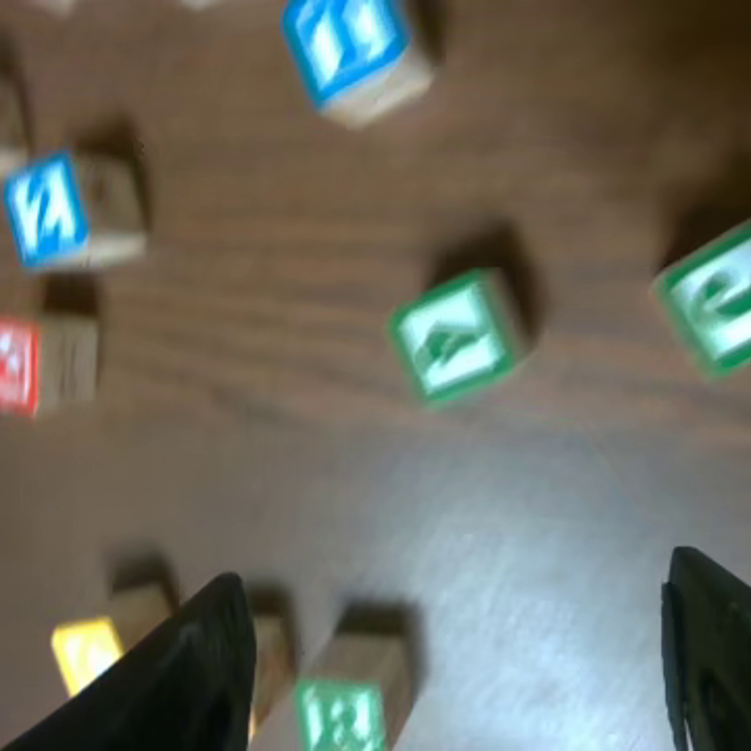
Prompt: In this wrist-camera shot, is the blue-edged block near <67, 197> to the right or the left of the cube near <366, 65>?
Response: left

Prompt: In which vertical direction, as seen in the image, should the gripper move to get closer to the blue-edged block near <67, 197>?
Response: up

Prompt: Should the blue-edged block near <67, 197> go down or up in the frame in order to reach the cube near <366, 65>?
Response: up

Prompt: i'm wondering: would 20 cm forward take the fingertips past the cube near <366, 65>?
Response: yes

